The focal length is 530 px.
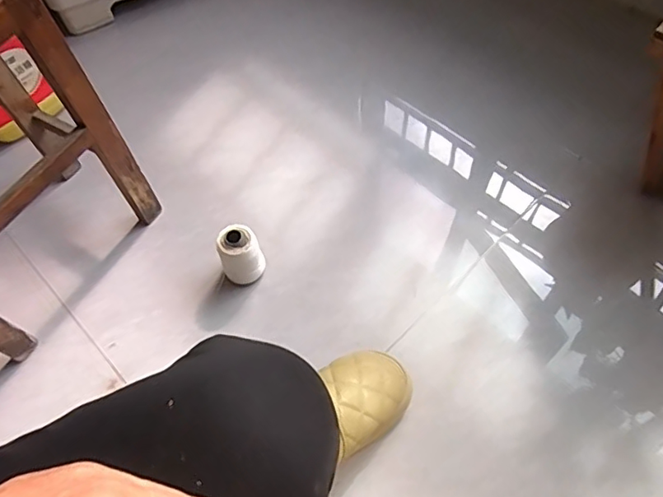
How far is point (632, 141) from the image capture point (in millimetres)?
938

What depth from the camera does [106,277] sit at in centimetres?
85.7

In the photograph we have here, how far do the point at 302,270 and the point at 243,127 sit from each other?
1.169ft

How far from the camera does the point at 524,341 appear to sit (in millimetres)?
784

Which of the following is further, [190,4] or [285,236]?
[190,4]

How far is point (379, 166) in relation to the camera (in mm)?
984

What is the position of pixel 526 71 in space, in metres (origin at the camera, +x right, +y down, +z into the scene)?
(0.464, -0.420, 1.249)

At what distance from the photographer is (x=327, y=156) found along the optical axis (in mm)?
985

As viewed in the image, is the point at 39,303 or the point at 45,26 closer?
the point at 45,26

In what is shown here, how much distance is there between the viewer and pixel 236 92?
43.75 inches

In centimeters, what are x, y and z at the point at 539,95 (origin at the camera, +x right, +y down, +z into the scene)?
(48.5, -35.7, 122.8)

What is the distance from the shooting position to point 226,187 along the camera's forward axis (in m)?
0.966

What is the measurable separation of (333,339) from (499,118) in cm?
77.5

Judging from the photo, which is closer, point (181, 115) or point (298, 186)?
point (298, 186)

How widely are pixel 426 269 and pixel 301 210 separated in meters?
0.245

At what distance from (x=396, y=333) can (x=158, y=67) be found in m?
0.795

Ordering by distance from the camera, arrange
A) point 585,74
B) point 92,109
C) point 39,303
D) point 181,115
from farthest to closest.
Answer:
point 585,74
point 181,115
point 39,303
point 92,109

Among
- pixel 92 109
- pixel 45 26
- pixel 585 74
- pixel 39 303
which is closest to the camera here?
pixel 45 26

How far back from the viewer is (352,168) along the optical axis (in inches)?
38.16

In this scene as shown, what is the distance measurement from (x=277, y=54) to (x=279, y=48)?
2.3cm

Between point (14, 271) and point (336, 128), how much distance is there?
0.626 m

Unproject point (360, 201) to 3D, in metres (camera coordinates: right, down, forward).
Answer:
(0.051, -0.084, 0.933)

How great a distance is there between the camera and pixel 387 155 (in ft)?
3.342
